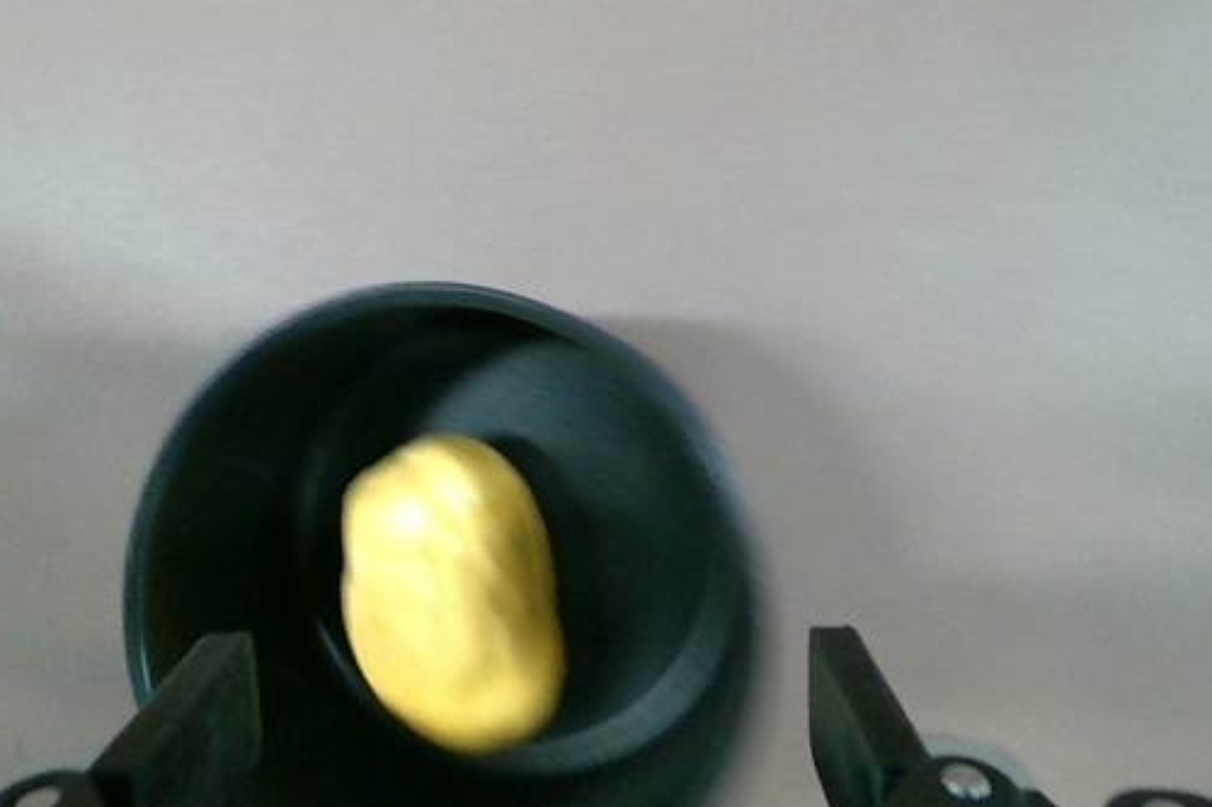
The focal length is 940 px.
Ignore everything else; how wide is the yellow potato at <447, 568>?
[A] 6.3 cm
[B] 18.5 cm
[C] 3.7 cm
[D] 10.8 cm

A

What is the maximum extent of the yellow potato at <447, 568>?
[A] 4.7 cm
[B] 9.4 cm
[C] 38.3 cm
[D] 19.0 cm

B

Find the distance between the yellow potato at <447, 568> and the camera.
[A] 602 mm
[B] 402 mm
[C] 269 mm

C

